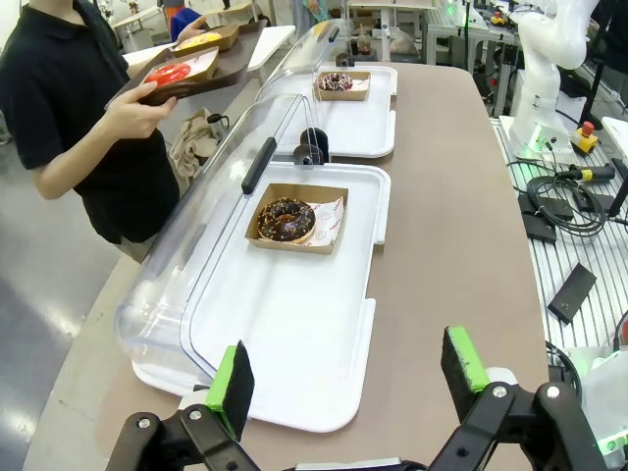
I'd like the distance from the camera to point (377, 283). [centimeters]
50.2 centimeters
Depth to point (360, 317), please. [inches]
17.4 inches
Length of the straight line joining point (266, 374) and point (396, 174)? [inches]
17.0 inches
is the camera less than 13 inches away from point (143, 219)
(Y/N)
N
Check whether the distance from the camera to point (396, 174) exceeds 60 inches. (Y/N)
N
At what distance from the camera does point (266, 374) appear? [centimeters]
42.1 centimeters
